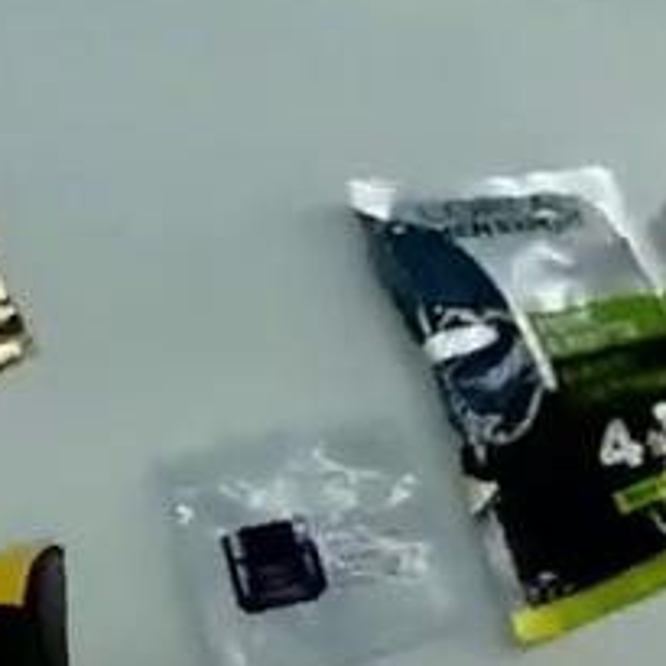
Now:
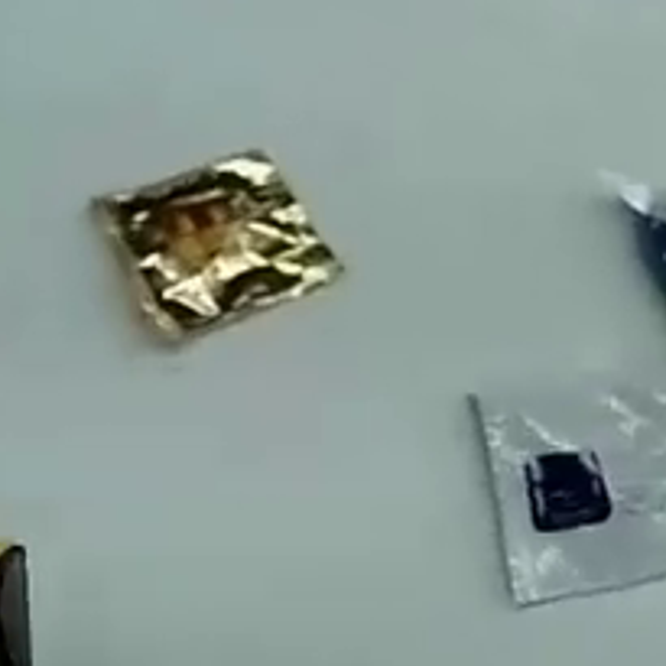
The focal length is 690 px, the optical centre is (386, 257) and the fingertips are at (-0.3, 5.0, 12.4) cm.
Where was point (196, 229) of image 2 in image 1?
out of view
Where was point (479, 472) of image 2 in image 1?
[171, 555]
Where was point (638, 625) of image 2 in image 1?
out of view
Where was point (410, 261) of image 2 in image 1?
[108, 318]
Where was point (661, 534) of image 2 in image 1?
[393, 601]
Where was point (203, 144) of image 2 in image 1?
out of view
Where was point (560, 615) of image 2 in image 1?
out of view
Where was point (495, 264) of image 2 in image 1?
[199, 309]
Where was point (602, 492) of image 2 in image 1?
[316, 563]
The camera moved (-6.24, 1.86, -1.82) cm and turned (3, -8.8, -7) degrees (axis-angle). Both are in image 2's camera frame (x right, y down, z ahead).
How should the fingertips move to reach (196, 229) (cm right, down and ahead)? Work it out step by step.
In image 1: out of view, so can't triangulate
Depth ≈ 21.0 cm
Right of the camera ≈ -6.0 cm
Down from the camera ≈ -0.9 cm
From the fingertips = (right, down, depth) - fingertips = (-6.0, -0.9, 21.0) - (-0.3, 5.0, 12.4) = (-5.7, -5.9, 8.6) cm
Is that point where the fingertips would close? no
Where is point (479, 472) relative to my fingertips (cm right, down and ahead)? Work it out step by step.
In image 1: (171, 555)
Lens distortion: too large to triangulate
Depth ≈ 17.5 cm
Right of the camera ≈ 2.4 cm
Down from the camera ≈ 5.7 cm
From the fingertips = (right, down, depth) - fingertips = (2.4, 5.7, 17.5) - (-0.3, 5.0, 12.4) = (2.7, 0.7, 5.1) cm
Is that point where the fingertips would close? no
